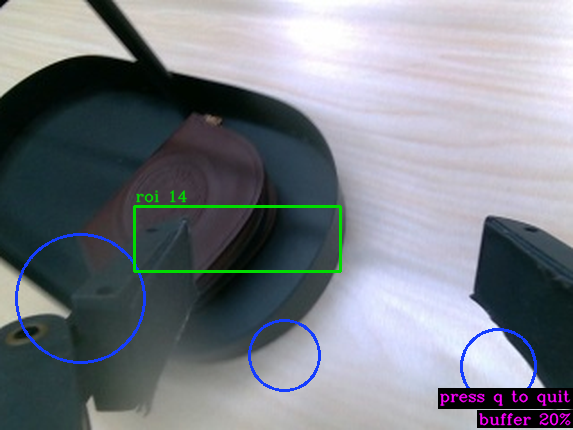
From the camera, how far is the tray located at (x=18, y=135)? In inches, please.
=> 12.8 inches
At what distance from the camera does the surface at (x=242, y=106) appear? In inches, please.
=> 9.8 inches
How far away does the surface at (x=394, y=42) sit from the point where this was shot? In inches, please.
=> 10.2 inches
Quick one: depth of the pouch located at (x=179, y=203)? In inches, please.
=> 8.0 inches
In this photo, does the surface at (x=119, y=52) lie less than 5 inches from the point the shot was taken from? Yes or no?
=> No
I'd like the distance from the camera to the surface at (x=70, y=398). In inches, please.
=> 2.0 inches
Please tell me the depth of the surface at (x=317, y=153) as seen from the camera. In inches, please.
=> 9.0 inches
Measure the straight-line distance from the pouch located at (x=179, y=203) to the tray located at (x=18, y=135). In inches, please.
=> 8.4 inches
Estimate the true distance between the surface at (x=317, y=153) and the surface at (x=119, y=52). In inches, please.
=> 9.0 inches
